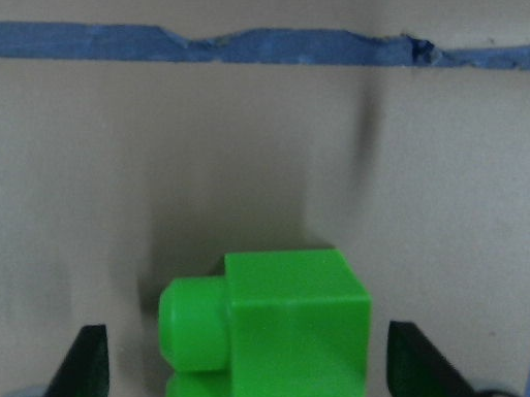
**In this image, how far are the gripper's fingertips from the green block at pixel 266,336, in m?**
0.035 m

